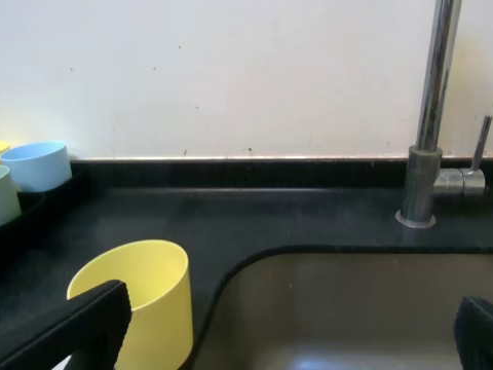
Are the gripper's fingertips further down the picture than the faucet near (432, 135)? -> Yes.
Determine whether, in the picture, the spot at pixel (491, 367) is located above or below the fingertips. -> In the picture, the spot at pixel (491, 367) is below the fingertips.
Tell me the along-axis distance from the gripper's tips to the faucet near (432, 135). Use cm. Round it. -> 31 centimetres in the pointing direction.
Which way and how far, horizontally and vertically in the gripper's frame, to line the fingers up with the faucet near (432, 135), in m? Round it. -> To center the faucet near (432, 135) on the tool axis, the gripper moves 0.16 metres to the right and 0.05 metres down.
